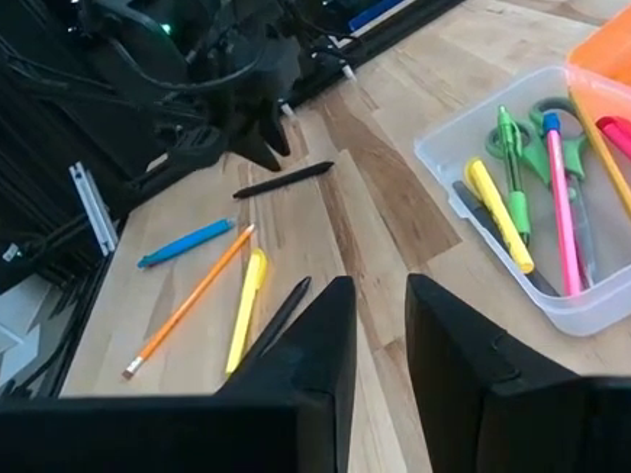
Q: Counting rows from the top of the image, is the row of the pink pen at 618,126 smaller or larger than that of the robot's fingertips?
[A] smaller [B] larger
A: [A]
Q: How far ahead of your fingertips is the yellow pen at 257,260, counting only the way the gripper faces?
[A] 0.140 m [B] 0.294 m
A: [B]
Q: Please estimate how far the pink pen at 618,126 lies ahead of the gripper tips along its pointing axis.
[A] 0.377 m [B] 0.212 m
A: [B]
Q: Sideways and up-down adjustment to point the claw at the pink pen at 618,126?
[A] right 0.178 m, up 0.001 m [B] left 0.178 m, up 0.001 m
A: [A]
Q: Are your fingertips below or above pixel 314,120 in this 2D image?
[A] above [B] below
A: [B]
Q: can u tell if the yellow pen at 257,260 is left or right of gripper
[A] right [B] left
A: [B]
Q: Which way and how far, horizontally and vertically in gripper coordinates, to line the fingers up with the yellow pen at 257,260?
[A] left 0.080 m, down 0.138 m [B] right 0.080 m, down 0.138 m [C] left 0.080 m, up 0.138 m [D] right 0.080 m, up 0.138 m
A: [A]
